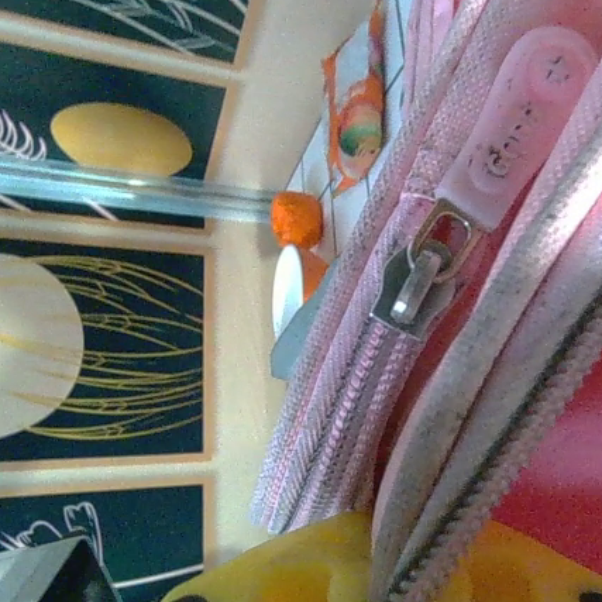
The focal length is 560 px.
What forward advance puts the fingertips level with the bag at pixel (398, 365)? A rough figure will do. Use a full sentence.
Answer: Moving straight along its axis, the tool tip reaches the level of the bag at pixel (398, 365) after 1 centimeter.
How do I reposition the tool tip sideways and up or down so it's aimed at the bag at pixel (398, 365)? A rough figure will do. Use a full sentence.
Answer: The in-plane displacement between the gripper axis and the bag at pixel (398, 365) amounts to 0 centimeters right and 3 centimeters up.
